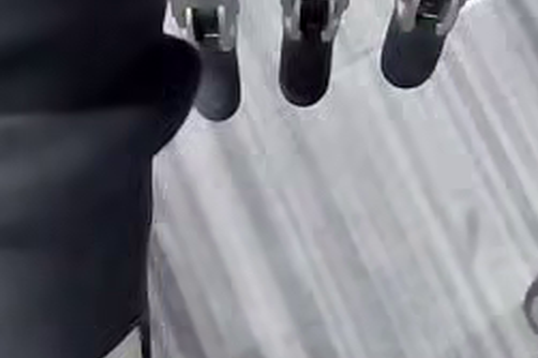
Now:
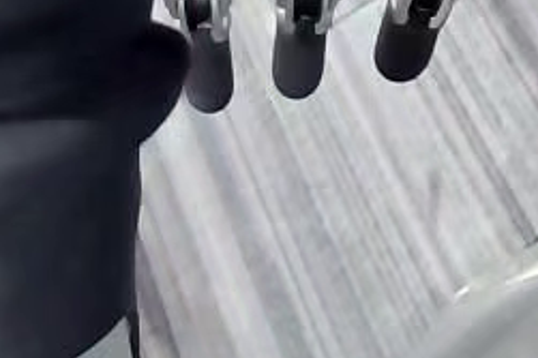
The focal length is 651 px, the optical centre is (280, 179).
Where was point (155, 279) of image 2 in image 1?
[183, 299]
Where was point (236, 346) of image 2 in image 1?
out of view
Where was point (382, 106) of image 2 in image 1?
[420, 143]
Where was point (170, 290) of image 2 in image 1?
[200, 311]
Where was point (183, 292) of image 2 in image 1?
[213, 315]
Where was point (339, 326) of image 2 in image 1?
[375, 356]
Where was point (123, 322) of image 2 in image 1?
on the gripper
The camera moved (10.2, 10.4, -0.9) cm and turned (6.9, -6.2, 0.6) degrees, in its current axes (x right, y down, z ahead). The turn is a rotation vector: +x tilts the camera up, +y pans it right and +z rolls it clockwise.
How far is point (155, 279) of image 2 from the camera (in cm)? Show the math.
In image 1: (183, 299)
Lens distortion: small
With the camera's turn undone = (183, 299) rotated by (-6.9, 6.2, -0.6) degrees = (254, 381)
Disparity in y = 381 - 279 = 102 px
Pixels from centre = 381 - 179 = 202 px
Depth = (focal length * move down - pixels from centre * move ahead) / disparity = (651 * 10.4 - 202 * (-0.9)) / 102 = (6770.4 - (-181.8)) / 102 = 6952.2 / 102 = 68.2 cm
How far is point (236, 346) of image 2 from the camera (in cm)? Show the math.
In image 1: out of view, so can't triangulate
Depth by eye ~ 61.6 cm
